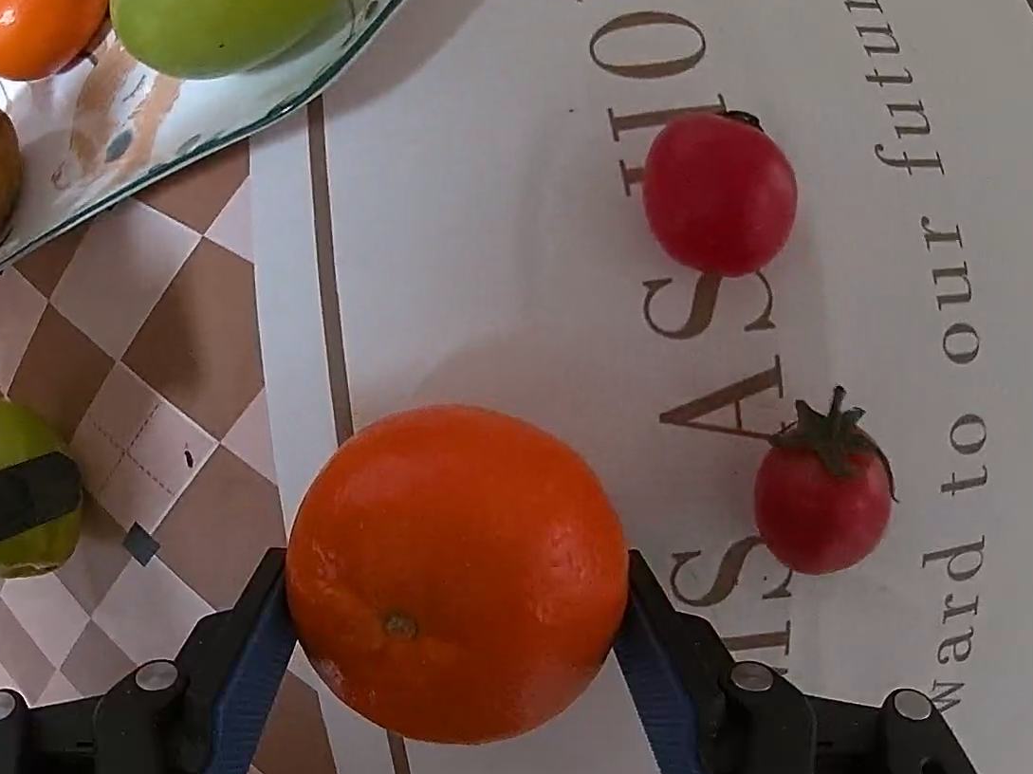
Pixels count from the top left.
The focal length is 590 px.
### Which side edge of the image, right or left, would the plate at (78, 130) reach if pushed sideways along the longest route out?
right

### Which side should I shove the cherry tomato at (721, 191) from, right or left, so it slides out of the frame across the more distant side edge?
right

### Would a negative result for the width of the big orange at (457, 559) minus the width of the cherry tomato at (721, 191) indicate a calculation mistake?
yes

### If the image were wrongly displayed as its mirror image, which way would one look from the cherry tomato at (721, 191) to find the big orange at (457, 559), left or right?
right

### If only a small patch of counter is free, is the big orange at (457, 559) the better one to put there rather than the cherry tomato at (721, 191)?
no

